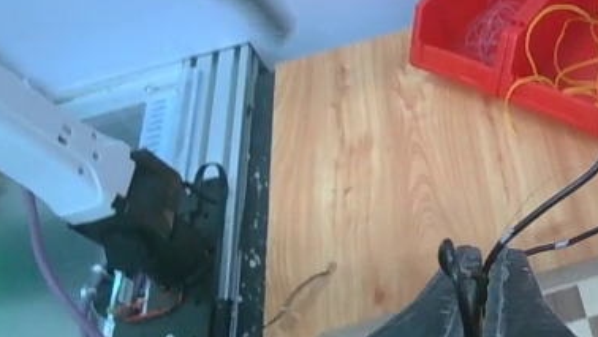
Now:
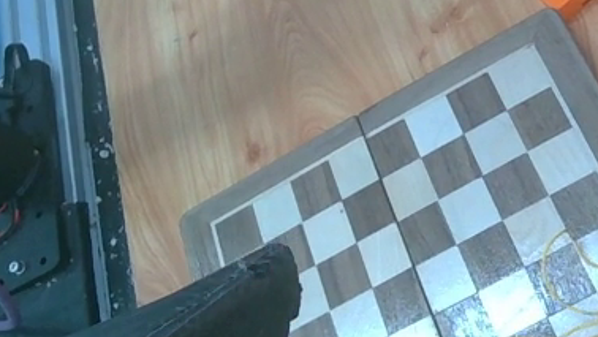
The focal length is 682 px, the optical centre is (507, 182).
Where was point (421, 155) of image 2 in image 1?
hidden
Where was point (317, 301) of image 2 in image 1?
out of view
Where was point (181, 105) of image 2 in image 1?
[327, 243]
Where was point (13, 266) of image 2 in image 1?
out of view
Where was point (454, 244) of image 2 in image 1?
out of view
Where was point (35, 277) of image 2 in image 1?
out of view
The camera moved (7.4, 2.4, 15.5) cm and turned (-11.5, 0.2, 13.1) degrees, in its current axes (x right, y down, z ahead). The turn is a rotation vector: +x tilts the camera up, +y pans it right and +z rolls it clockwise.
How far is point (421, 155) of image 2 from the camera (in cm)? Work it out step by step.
In image 1: hidden, so can't triangulate
Estimated depth: about 41.7 cm
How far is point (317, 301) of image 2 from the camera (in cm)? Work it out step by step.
In image 1: out of view, so can't triangulate
Estimated depth: about 40.6 cm
